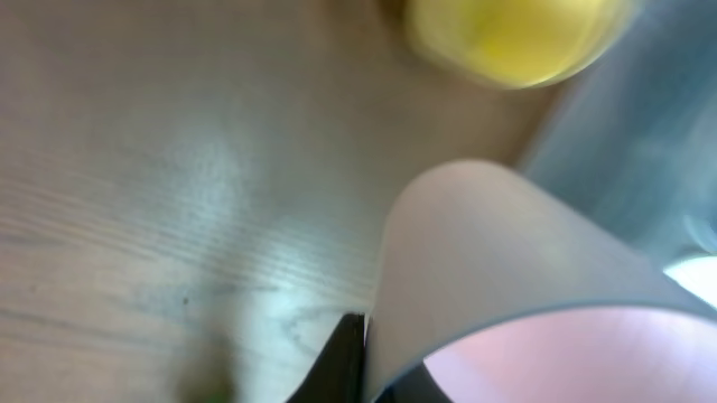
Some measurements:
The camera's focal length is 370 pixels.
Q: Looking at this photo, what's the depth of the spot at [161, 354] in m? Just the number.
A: 0.28
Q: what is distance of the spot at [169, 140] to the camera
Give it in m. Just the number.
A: 0.22
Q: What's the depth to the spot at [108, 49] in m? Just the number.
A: 0.19
